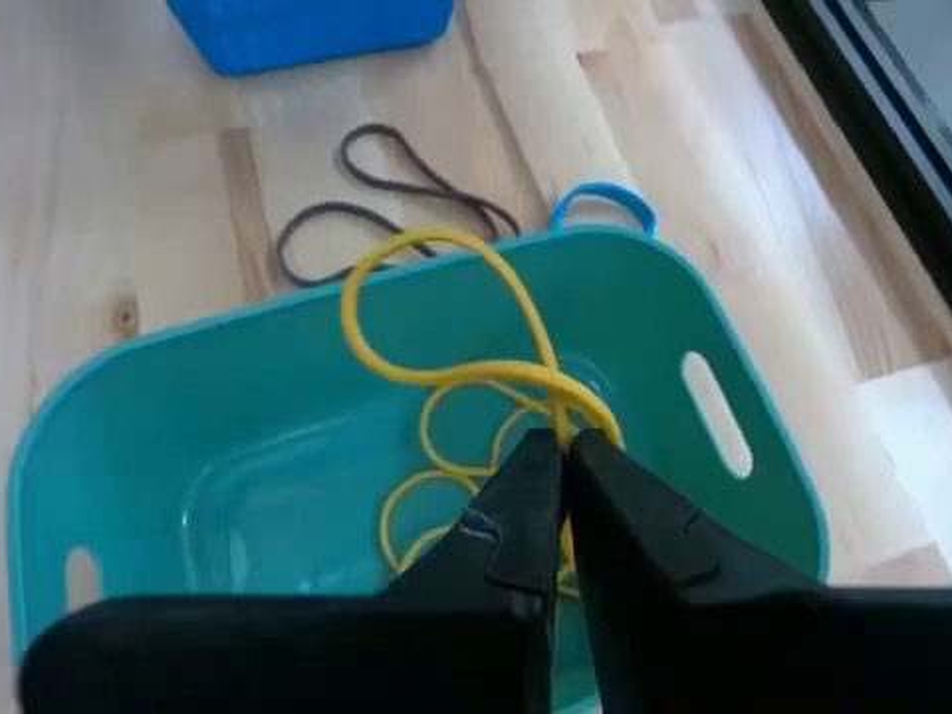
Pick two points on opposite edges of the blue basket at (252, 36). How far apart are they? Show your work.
Physical size ≈ 8.8 cm
Edges: (189, 37), (437, 37)
Apparent size = 437 - 189 = 248 px
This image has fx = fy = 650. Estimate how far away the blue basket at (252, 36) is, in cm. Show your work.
Depth = focal length * physical size / apparent size = 650 * 8.8 / 248 = 23.1 cm
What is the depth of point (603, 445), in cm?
9.8
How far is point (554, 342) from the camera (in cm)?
19.5
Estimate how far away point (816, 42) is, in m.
0.269
